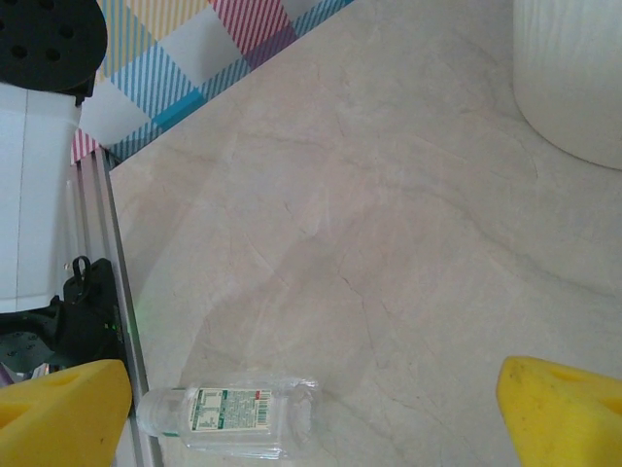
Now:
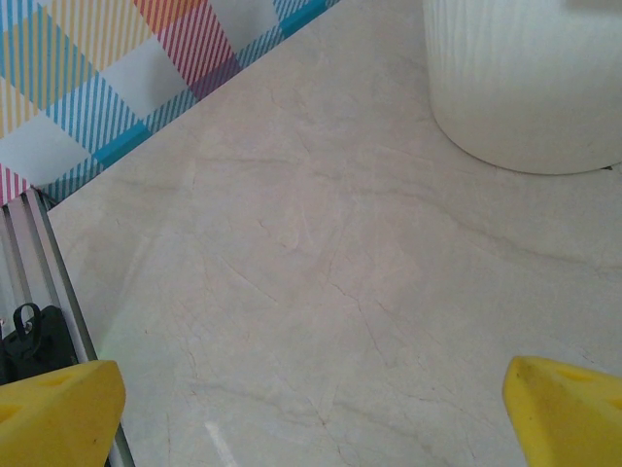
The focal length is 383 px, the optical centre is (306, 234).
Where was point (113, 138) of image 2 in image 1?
[170, 104]
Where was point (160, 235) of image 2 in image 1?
[197, 206]
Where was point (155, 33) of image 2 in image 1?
[210, 2]
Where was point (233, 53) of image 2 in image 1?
[290, 21]
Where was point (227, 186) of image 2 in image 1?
[262, 164]
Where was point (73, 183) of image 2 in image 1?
[135, 144]
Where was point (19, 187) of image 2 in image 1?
[90, 145]
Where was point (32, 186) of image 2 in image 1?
[100, 145]
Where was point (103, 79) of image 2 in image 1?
[161, 48]
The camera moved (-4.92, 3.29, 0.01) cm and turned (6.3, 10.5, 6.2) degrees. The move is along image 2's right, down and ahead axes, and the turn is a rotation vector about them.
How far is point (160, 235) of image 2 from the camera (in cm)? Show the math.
In image 1: (197, 206)
Lens distortion: small
Corrected for the turn = (197, 206) rotated by (-6.3, -10.5, -6.2) degrees = (116, 265)
Disparity in x = 116 - 160 = -44 px
Pixels from centre = 116 - 306 = -190 px
Depth = (focal length * move right - pixels from centre * move ahead) / disparity = (383 * (-4.92) - (-190) * 0.01) / (-44) = (-1884.36 - (-1.9)) / (-44) = -1882.46 / (-44) = 42.8 cm
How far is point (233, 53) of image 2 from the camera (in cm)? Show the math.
In image 1: (290, 21)
Lens distortion: small
Corrected for the turn = (290, 21) rotated by (-6.3, -10.5, -6.2) degrees = (201, 74)
Disparity in x = 201 - 233 = -32 px
Pixels from centre = 201 - 306 = -105 px
Depth = (focal length * move right - pixels from centre * move ahead) / disparity = (383 * (-4.92) - (-105) * 0.01) / (-32) = (-1884.36 - (-1.05)) / (-32) = -1883.31 / (-32) = 58.9 cm
